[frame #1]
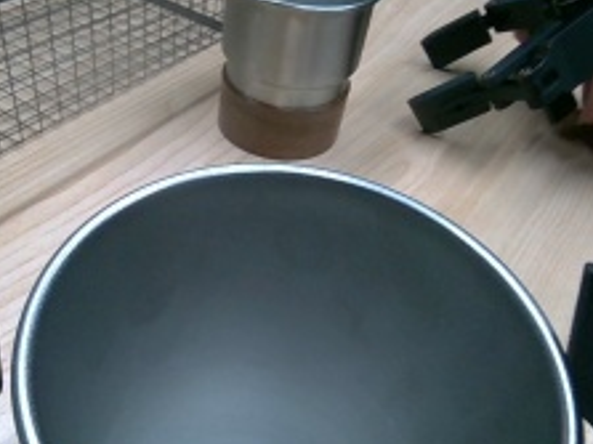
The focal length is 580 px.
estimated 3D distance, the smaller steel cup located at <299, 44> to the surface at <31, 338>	22.4 centimeters.
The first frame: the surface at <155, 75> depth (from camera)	35.6 centimeters.
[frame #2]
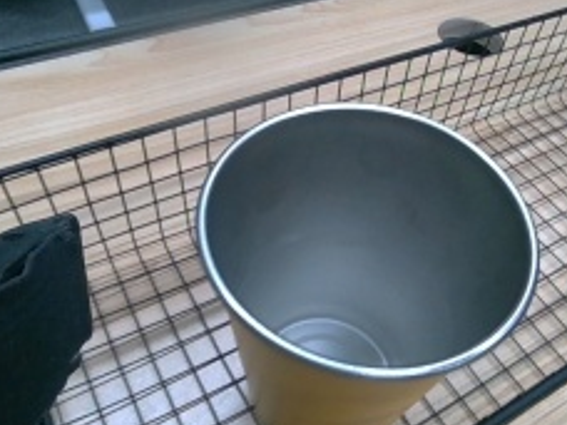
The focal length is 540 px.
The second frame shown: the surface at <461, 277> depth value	16.7 centimeters.
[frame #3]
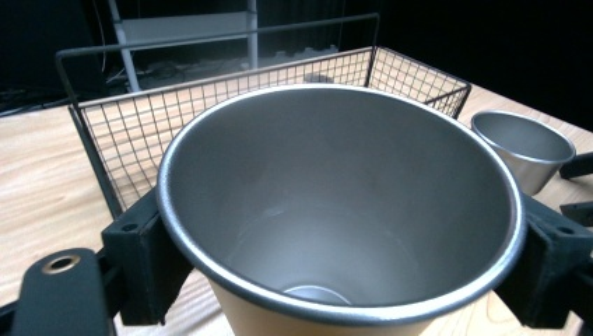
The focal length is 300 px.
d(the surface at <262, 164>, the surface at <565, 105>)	119.5 centimeters.
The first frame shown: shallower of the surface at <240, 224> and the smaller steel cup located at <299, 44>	The surface at <240, 224>.
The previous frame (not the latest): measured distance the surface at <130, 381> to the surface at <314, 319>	8.0 centimeters.
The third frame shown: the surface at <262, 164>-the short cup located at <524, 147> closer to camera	The surface at <262, 164>.
